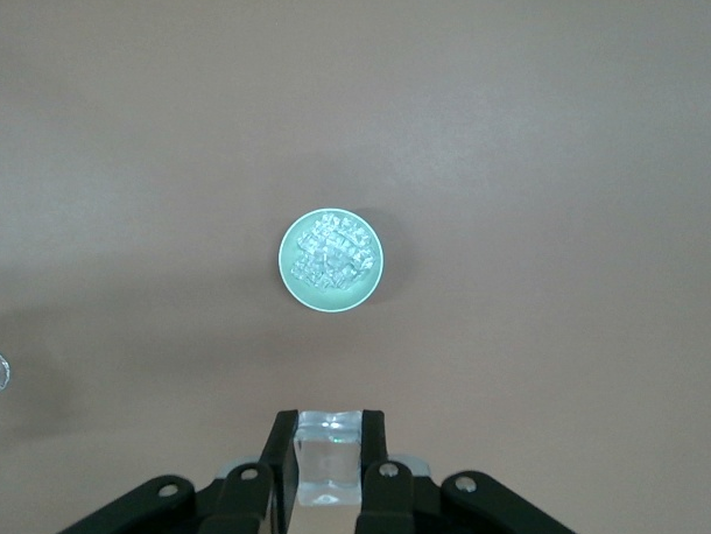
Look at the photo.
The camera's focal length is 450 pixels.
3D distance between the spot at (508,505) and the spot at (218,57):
635 mm
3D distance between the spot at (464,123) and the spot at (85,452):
747 mm
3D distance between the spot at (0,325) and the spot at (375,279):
567 mm
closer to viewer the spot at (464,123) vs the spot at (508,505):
the spot at (508,505)
